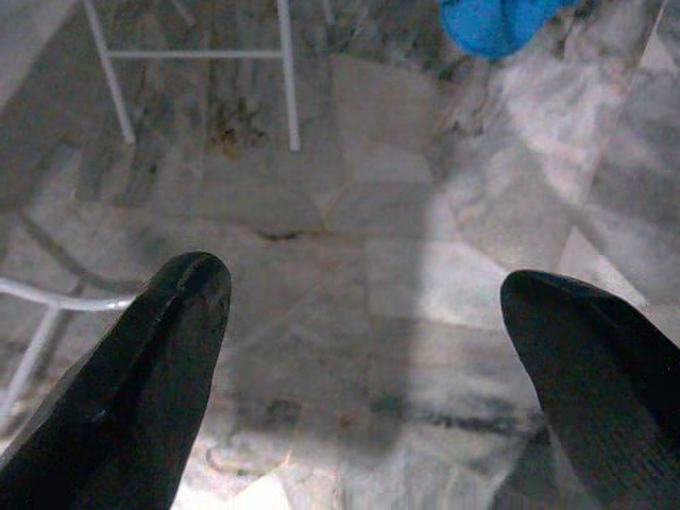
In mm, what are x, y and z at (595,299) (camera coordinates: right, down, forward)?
(43, 8, 73)

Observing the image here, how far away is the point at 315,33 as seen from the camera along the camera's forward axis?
40.93 inches

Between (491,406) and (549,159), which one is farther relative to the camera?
(549,159)

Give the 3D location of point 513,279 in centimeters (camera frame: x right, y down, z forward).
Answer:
(3.9, 0.6, 9.7)

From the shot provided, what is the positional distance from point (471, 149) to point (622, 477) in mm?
839

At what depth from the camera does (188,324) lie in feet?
0.242

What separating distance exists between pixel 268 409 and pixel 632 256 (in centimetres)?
65.3

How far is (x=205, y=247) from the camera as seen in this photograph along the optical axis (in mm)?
821

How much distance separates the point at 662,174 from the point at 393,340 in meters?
0.577

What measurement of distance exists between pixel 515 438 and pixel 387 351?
0.223 metres

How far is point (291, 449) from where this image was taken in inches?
25.32

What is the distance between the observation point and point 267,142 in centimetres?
90.6

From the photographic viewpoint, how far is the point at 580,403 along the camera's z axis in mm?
73

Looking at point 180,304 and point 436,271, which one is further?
point 436,271

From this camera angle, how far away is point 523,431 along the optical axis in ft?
2.026

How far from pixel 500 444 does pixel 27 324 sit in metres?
0.854

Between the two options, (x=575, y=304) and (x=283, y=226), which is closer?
(x=575, y=304)

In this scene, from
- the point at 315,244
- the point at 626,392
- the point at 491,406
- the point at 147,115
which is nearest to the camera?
the point at 626,392

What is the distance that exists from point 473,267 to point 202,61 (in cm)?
81.8

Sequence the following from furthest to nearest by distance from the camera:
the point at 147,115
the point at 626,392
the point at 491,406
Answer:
the point at 147,115
the point at 491,406
the point at 626,392

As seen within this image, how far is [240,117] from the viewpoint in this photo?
0.946 m

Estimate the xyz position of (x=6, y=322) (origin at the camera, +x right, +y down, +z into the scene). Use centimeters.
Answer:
(-63.7, 12.7, 80.6)

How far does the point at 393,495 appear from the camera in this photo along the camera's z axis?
0.602 metres
